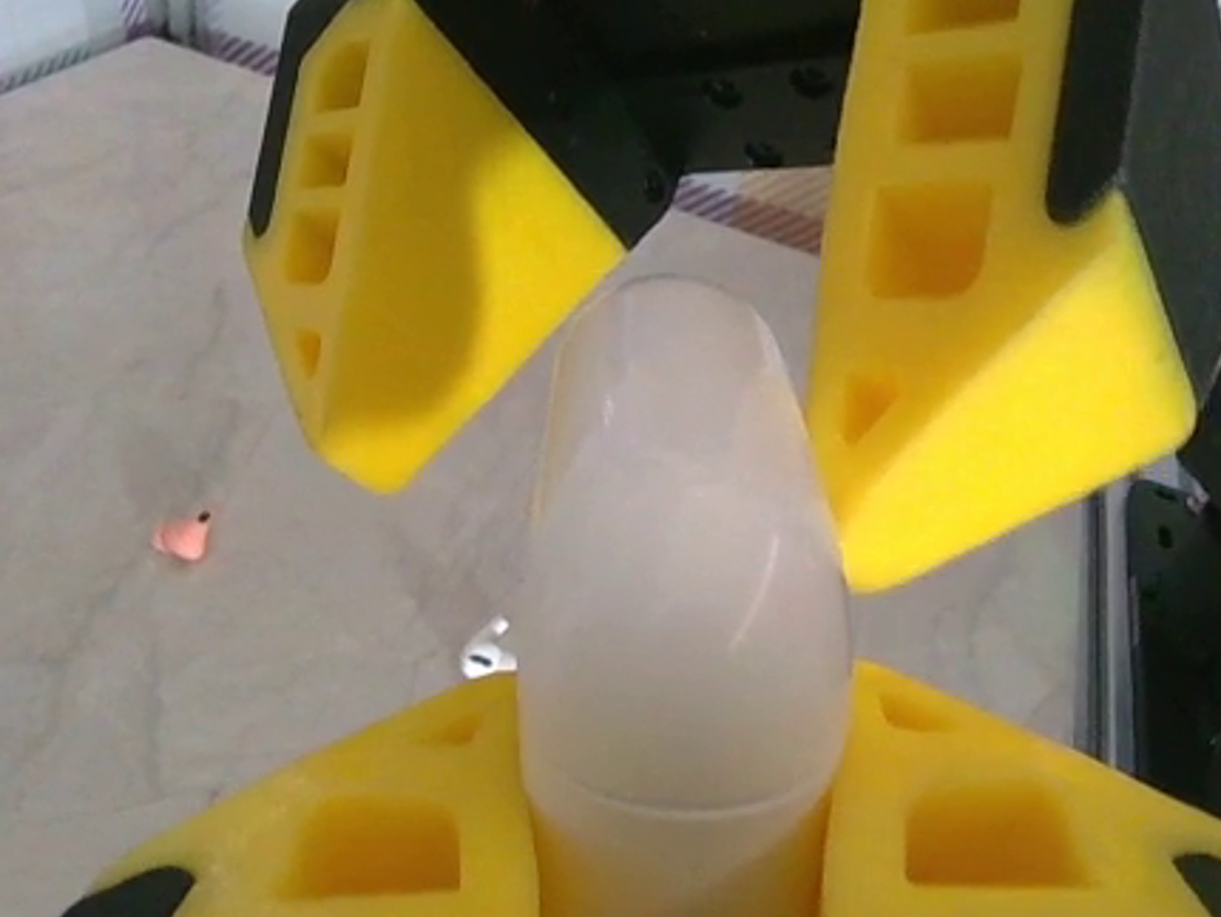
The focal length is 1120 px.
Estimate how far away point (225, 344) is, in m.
0.554
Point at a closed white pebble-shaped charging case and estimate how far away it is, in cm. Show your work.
Position in the image: (680, 572)
Edges: (521, 637), (847, 637)
Apparent size = 847 − 521 = 326 px
Actual size ≈ 1.9 cm
Depth = focal length × actual size / apparent size = 1120 × 1.9 / 326 = 6.5 cm
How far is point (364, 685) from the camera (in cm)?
40.6
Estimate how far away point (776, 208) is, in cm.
81.8
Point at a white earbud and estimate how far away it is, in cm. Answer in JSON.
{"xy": [486, 643], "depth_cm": 43.1}
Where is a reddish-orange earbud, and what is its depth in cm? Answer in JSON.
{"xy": [188, 537], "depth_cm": 43.4}
